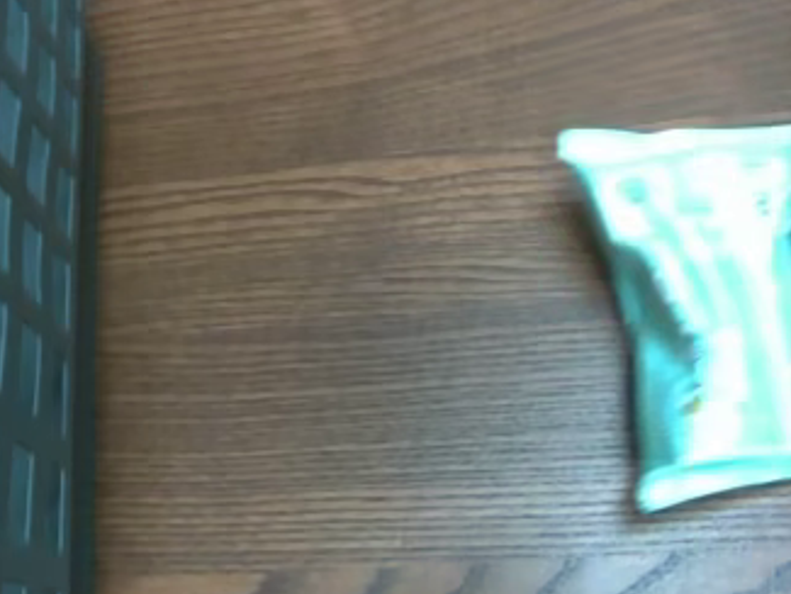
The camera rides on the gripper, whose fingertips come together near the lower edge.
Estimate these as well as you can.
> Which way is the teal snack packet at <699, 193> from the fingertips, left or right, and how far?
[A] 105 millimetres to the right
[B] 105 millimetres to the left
[A] 105 millimetres to the right
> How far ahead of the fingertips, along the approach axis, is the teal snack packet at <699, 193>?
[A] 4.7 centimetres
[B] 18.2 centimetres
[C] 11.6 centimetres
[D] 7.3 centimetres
[B] 18.2 centimetres
